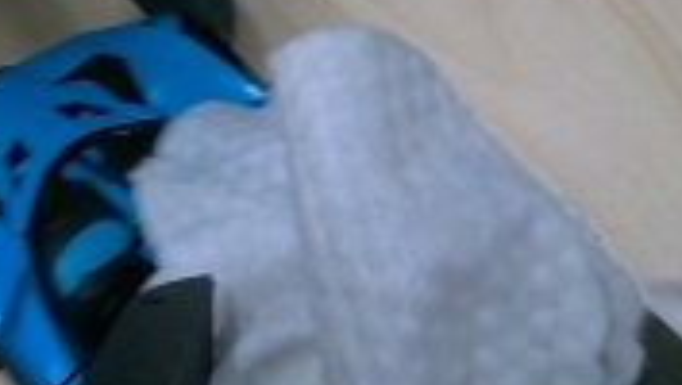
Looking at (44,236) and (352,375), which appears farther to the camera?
(44,236)

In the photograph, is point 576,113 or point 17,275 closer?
point 17,275

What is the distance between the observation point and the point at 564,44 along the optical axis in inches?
7.00

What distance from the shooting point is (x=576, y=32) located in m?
0.18

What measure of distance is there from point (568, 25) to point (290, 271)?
111 mm

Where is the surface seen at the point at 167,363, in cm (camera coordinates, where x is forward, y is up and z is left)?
(7.7, -1.6, 1.6)

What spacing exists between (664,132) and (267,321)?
0.349ft

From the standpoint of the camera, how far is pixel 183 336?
82 mm

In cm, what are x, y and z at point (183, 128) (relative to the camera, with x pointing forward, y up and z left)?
(12.2, 0.9, 2.3)

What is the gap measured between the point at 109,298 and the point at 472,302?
0.07 m

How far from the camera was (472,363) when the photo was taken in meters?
0.08

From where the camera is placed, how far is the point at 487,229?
88mm

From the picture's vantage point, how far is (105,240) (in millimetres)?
124

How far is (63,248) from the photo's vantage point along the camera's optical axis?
0.425 feet

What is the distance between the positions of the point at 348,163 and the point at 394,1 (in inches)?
4.03

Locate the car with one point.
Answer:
(28, 205)

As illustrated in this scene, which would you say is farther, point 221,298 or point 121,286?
point 121,286

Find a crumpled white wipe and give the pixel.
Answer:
(406,325)

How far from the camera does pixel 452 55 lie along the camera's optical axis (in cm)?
17.7
